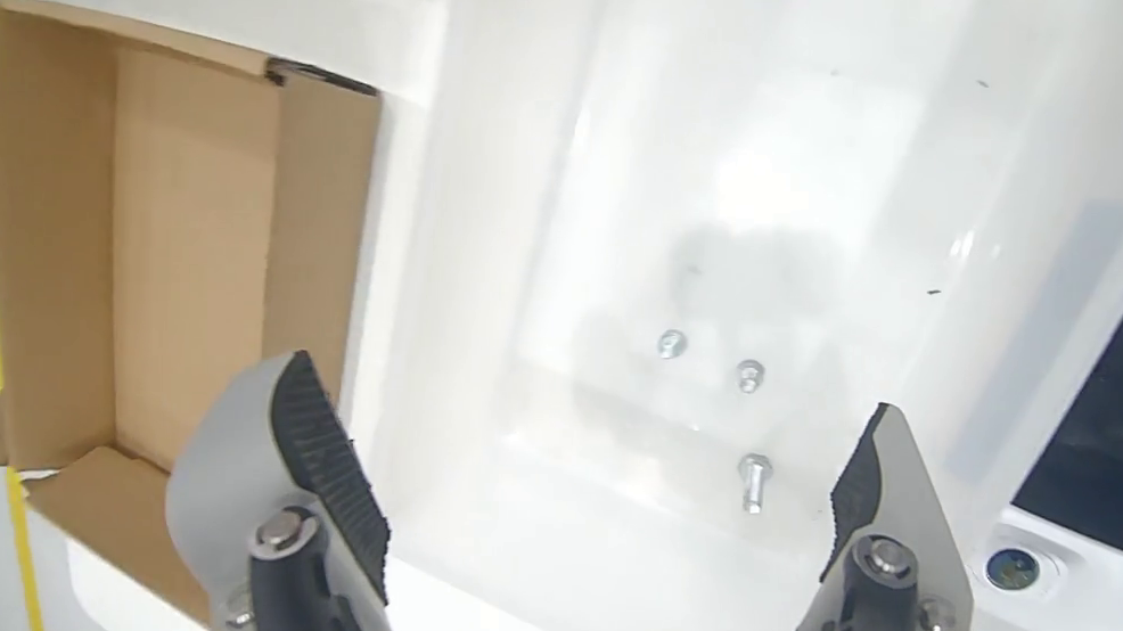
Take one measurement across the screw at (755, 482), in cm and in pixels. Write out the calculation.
True span ≈ 2.7 cm
Edge pixels: (755, 453), (755, 513)
Apparent span = 513 - 453 = 60 px
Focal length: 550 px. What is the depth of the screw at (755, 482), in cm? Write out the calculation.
Depth = focal length · true span / apparent span = 550 · 2.7 / 60 = 24.8 cm
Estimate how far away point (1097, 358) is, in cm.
20.8
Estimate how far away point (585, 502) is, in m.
0.295
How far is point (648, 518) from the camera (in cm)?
28.7
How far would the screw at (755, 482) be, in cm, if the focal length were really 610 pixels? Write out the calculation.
Depth = focal length · true span / apparent span = 610 · 2.7 / 60 = 27.4 cm
